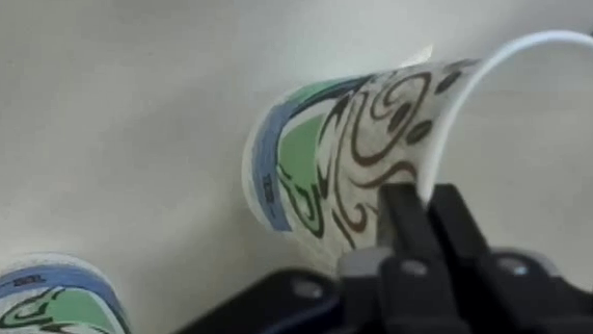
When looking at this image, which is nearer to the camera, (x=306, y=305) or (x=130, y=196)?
(x=306, y=305)

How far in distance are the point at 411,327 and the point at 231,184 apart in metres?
0.187

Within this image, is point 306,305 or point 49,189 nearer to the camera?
point 306,305

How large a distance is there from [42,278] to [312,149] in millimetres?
106

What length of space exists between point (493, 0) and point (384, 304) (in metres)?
0.201

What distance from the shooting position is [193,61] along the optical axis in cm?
26.7

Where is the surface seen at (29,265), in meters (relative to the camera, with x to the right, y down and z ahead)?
(-0.094, 0.035, 0.269)

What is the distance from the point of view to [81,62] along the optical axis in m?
0.257

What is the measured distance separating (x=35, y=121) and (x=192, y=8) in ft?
0.217

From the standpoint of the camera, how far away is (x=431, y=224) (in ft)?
0.488

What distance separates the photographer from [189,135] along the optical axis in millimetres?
276

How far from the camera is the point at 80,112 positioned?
263 mm

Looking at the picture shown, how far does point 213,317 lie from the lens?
0.113 m

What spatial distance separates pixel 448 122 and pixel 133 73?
13.5 cm

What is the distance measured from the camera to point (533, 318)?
0.109 metres

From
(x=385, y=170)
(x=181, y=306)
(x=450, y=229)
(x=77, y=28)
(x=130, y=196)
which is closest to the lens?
(x=450, y=229)

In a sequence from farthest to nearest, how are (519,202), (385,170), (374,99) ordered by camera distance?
(519,202)
(374,99)
(385,170)

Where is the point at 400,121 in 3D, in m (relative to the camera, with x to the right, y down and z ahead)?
(0.025, -0.011, 0.182)

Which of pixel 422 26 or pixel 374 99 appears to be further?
pixel 422 26

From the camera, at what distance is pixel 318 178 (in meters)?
0.213

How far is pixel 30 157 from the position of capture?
10.38 inches

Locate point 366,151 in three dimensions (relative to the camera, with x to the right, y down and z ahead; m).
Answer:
(0.017, -0.004, 0.190)

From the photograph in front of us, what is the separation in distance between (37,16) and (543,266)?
186 millimetres
